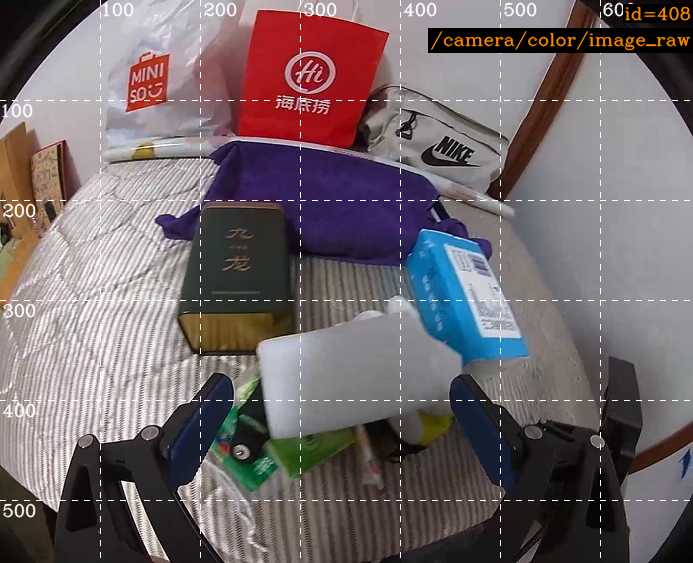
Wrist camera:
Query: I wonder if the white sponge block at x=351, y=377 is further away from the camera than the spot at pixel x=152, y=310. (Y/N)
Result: N
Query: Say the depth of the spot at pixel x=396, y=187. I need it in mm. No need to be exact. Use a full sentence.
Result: Looking through the camera, the spot at pixel x=396, y=187 is about 420 mm away.
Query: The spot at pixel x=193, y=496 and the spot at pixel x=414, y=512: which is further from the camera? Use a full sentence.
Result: Between the spot at pixel x=193, y=496 and the spot at pixel x=414, y=512, the object deeper in the scene is the spot at pixel x=414, y=512.
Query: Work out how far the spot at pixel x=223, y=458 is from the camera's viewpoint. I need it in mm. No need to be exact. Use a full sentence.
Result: The camera is separated from the spot at pixel x=223, y=458 by 148 mm.
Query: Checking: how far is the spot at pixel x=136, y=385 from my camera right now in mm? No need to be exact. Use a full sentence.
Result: In camera coordinates, the spot at pixel x=136, y=385 has a depth of 157 mm.
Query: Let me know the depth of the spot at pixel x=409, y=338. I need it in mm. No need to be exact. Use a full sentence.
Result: The scene depth at the spot at pixel x=409, y=338 is 124 mm.
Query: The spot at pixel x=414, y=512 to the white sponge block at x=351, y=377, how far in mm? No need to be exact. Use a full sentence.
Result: The spot at pixel x=414, y=512 and the white sponge block at x=351, y=377 sit about 151 mm from each other.
